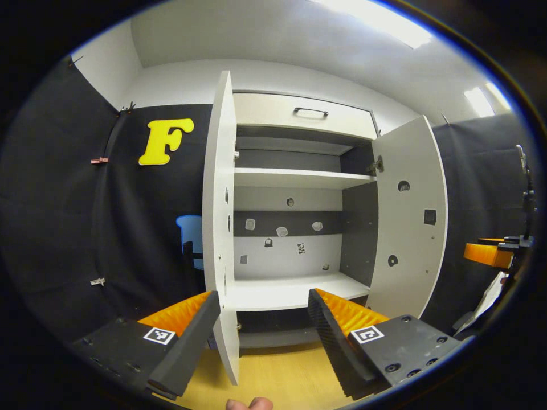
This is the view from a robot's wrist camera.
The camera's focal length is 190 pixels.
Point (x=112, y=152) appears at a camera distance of 60.2 cm.
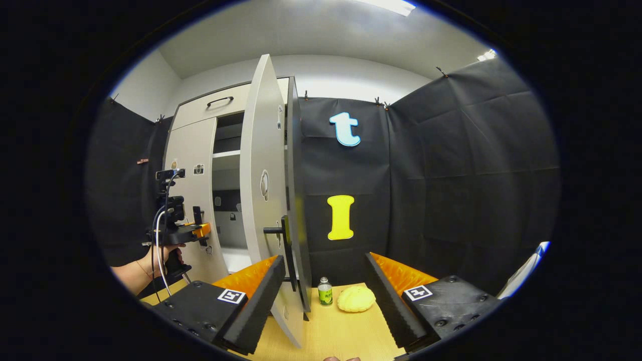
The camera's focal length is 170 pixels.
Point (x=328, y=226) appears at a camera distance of 91.8 cm.
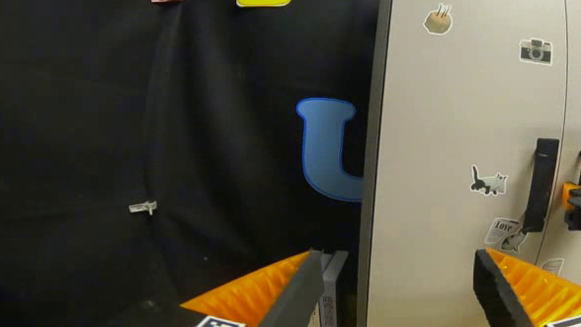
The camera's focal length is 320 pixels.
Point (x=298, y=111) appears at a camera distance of 85.9 cm.
